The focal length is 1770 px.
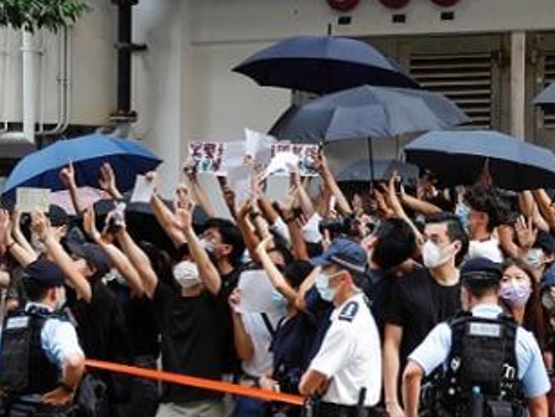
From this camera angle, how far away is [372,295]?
9.51 metres

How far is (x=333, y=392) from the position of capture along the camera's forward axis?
7924mm

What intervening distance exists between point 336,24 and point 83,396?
11.1 m

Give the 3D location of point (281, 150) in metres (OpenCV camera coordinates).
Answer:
(0.02, -0.38, 11.51)

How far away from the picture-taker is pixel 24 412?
9020mm

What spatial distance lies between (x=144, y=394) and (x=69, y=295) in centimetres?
99

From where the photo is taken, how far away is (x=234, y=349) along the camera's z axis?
1049 cm

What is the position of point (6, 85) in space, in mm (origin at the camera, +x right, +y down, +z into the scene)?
(-2982, -1351, 19450)

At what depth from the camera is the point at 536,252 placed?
10.7 meters

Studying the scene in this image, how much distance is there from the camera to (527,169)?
11356 millimetres

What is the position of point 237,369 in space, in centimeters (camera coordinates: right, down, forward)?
(-24, 96, 1055)

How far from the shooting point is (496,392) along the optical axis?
844cm

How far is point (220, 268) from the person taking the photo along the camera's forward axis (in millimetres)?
10693

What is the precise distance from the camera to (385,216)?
1156 centimetres

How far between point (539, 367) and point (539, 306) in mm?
1677

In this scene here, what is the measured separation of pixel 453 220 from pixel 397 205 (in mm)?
1440
